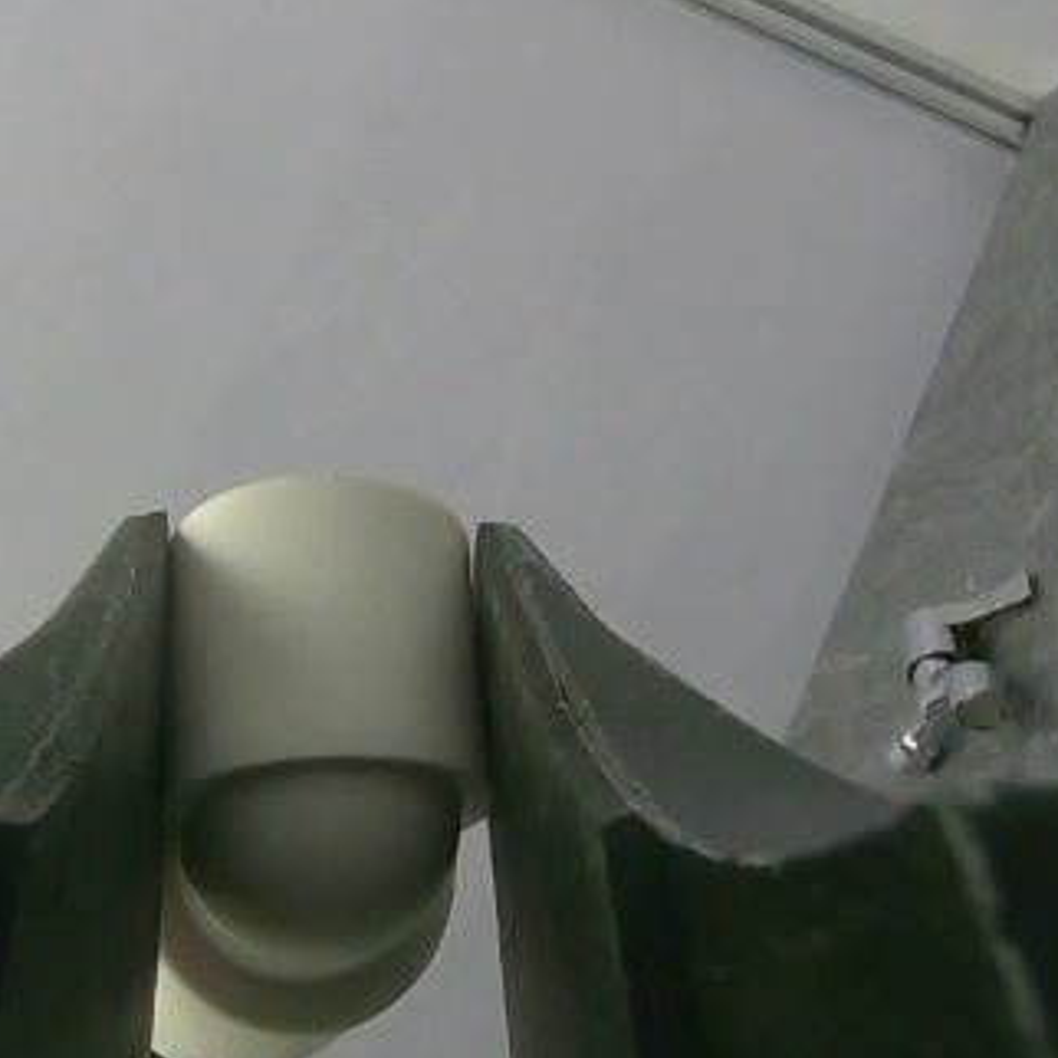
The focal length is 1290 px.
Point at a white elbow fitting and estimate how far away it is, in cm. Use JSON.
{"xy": [323, 678], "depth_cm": 11.8}
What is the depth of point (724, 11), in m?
0.872
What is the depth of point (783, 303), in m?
0.858
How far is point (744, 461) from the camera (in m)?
0.843
